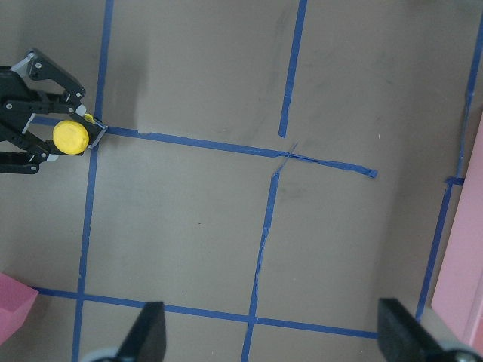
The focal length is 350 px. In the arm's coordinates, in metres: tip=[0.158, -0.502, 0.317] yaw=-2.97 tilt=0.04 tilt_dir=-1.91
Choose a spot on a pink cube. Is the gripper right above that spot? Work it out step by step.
Pink cube: at (17, 297)
Where the gripper would land: (249, 208)
Gap right in the image ≈ -0.308 m
Gap up in the image ≈ -0.107 m
Image right, in the arm's axes = (cos(yaw), sin(yaw)) = (cos(-2.97), sin(-2.97)) = (-0.985, -0.171)
Image up, in the arm's axes = (-sin(yaw), cos(yaw)) = (0.171, -0.985)
Move = gap right × image right + gap up × image up = -0.308 × (-0.985, -0.171) + (-0.107) × (0.171, -0.985) = (0.285, 0.158) m
Goal = tip + move = (0.158, -0.502) + (0.285, 0.158) = (0.443, -0.344) m
Length of the move = √(0.285² + 0.158²) = 0.326 m
Lined up (within 0.02 m)? 0.326 ≥ 0.02, so no
